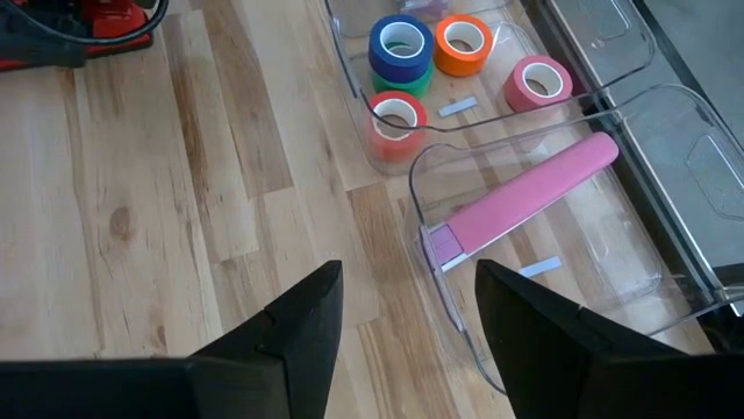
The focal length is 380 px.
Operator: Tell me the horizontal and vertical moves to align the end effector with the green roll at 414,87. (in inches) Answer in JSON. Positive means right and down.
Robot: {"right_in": 1.0, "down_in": -1.5}
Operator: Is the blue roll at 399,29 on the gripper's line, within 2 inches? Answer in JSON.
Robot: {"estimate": false}
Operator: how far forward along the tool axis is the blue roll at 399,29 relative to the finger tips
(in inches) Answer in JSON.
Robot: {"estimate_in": 11.9}
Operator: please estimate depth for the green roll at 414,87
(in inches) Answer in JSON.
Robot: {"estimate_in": 14.7}
